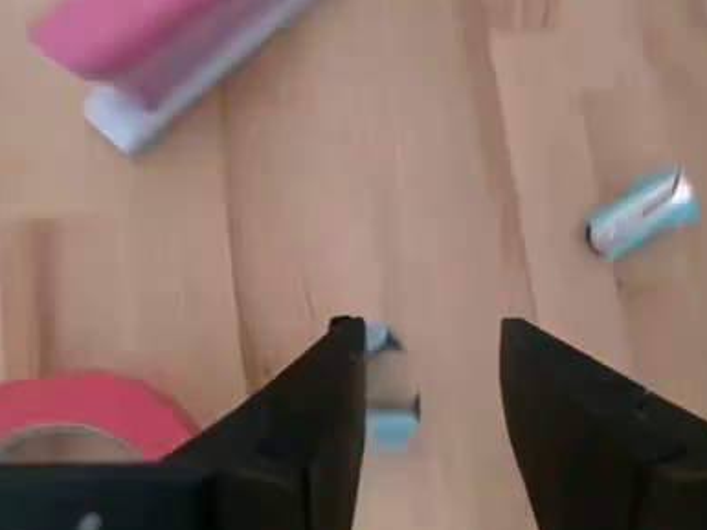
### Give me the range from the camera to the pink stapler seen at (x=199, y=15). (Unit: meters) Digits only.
0.214

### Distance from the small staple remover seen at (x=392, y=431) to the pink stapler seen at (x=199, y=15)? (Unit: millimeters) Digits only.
174

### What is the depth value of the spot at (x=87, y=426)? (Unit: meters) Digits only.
0.225

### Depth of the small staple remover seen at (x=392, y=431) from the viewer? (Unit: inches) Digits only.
9.4

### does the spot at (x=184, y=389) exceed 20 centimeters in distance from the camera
Yes.

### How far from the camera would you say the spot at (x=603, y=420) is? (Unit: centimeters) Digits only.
6.7

